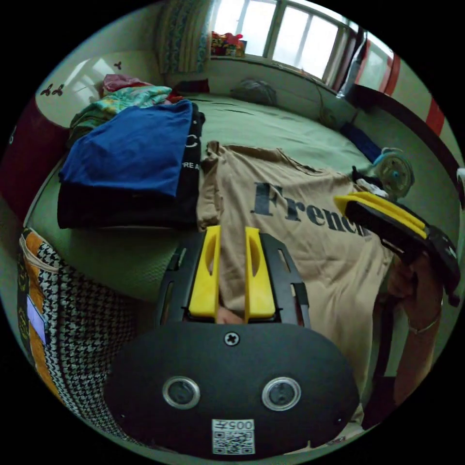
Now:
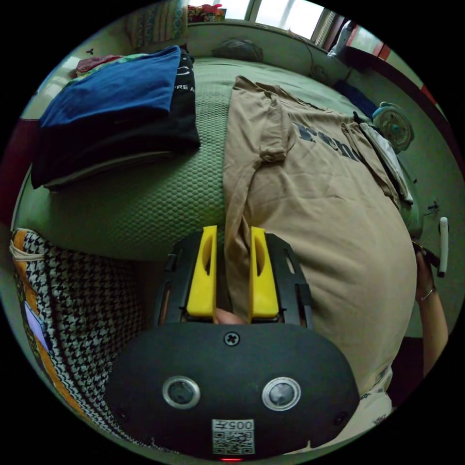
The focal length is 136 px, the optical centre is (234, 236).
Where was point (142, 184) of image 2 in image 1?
[151, 251]
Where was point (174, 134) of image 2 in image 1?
[178, 219]
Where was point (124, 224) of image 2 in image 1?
[135, 277]
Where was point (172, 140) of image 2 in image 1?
[176, 223]
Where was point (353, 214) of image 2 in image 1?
[322, 290]
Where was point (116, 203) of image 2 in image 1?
[130, 259]
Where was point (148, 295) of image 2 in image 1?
[142, 319]
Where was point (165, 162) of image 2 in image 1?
[170, 237]
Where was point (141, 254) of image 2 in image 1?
[146, 298]
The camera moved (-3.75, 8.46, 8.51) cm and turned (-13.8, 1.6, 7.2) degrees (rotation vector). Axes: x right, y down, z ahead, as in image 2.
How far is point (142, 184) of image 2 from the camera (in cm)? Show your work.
In image 1: (151, 251)
Lens distortion: too large to triangulate
Depth ≈ 20.1 cm
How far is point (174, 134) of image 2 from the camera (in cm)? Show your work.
In image 1: (178, 219)
Lens distortion: too large to triangulate
Depth ≈ 17.9 cm
